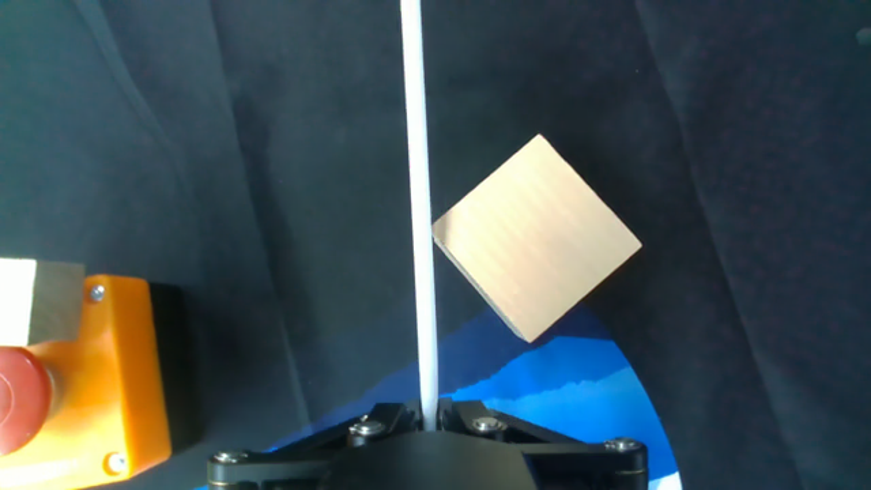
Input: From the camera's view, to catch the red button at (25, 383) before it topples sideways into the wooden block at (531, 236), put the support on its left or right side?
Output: right
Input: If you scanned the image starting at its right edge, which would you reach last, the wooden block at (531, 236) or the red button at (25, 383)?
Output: the red button
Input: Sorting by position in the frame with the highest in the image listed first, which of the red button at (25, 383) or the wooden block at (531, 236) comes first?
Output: the wooden block
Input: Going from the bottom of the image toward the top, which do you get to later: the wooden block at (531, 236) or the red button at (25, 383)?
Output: the wooden block
